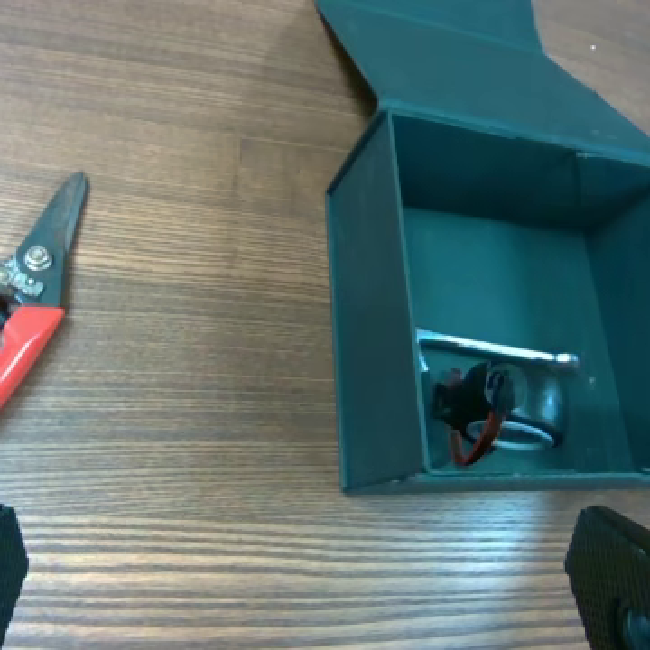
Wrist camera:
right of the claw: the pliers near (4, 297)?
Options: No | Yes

No

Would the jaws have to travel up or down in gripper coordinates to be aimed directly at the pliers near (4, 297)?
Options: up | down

down

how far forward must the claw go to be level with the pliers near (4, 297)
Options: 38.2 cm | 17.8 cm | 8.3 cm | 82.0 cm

17.8 cm

